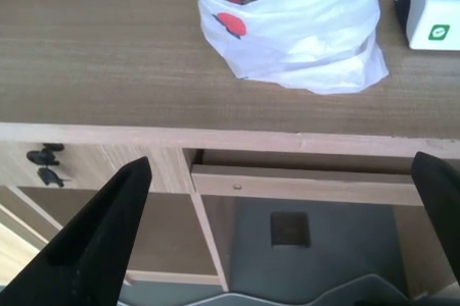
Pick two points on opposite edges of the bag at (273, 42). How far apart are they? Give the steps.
Real span ≈ 14.1 cm
Edge pixels: (209, 42), (375, 42)
Apparent span = 375 - 209 = 166 px
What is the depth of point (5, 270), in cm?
68.9
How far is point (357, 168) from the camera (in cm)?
37.2
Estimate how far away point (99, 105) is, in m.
0.31
